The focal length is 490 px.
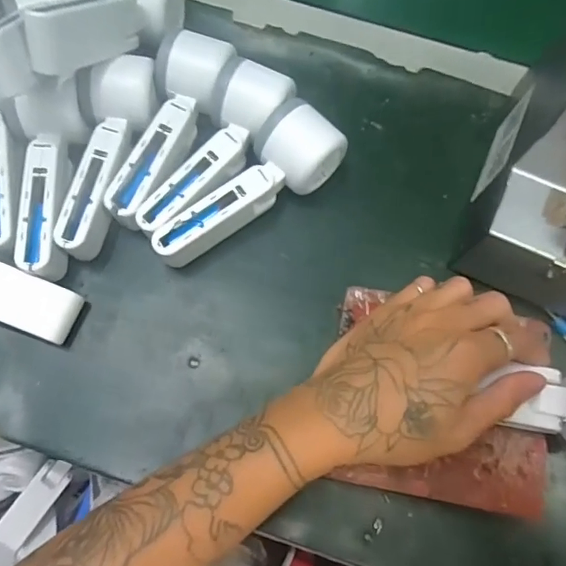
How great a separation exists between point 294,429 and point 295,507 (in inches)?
3.93

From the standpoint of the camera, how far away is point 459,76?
446 mm

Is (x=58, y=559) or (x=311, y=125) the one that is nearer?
(x=58, y=559)

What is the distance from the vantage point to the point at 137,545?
0.26m

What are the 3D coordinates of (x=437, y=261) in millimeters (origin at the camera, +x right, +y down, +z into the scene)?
(125, -17, 399)

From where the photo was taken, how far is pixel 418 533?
342 millimetres

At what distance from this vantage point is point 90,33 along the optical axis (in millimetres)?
352

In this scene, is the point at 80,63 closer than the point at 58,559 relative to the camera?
No

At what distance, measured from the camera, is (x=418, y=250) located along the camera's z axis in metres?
0.40

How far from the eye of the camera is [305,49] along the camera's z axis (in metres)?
0.44

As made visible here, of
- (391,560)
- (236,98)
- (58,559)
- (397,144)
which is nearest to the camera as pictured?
(58,559)

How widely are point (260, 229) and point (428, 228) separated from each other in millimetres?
139

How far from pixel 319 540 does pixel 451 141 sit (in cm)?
33.8

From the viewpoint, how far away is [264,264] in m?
0.39

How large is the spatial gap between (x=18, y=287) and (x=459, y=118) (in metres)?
0.39

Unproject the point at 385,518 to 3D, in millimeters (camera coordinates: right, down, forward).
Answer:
(71, 163, 343)

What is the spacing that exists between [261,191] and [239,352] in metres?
0.12

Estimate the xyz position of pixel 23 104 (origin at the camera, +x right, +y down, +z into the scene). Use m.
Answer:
(-0.195, -0.134, 0.371)

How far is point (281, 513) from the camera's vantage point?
0.34m

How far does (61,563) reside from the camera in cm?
26.4

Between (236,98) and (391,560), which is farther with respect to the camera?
(236,98)

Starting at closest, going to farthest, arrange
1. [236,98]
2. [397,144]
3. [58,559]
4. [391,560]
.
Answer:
[58,559], [391,560], [236,98], [397,144]
